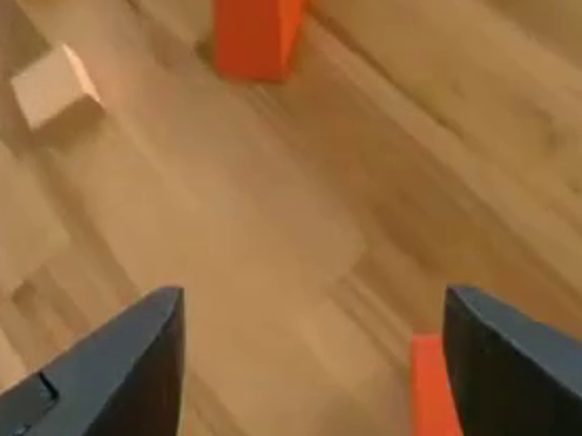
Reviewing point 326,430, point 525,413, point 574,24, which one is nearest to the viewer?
point 525,413

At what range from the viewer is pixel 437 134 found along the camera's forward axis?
0.244 metres

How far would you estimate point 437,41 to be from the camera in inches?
10.09

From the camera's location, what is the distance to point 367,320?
228 millimetres

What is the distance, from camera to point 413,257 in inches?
9.09

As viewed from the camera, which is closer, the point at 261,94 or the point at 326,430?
the point at 326,430

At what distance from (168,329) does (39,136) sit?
0.750 ft

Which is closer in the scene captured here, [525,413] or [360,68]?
[525,413]

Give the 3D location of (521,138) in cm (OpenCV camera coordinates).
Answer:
(7.7, -2.7, 23.5)

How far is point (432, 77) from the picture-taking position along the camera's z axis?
0.826 ft

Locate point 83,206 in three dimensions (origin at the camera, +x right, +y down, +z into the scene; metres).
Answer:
(-0.084, -0.005, 0.273)

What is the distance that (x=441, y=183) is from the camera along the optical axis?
0.237m

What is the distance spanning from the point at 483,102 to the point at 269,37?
3.28 inches

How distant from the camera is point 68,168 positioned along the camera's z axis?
0.925 ft

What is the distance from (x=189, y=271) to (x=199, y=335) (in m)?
0.024

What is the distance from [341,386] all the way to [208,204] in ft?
0.274

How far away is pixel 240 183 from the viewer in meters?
0.258

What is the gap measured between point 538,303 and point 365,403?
62mm

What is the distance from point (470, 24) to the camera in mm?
255

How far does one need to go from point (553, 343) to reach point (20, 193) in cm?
24.8

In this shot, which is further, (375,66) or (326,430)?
(375,66)

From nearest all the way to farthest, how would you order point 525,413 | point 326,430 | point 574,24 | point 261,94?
point 525,413 → point 326,430 → point 574,24 → point 261,94

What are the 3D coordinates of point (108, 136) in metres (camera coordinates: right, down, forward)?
(-0.076, -0.034, 0.282)
